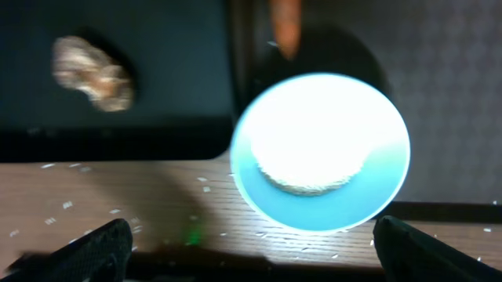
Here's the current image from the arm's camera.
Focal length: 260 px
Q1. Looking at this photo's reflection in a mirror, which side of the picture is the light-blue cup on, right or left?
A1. left

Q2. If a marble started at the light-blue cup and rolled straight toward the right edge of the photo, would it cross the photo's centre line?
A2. no

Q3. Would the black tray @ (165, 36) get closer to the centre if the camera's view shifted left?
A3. yes

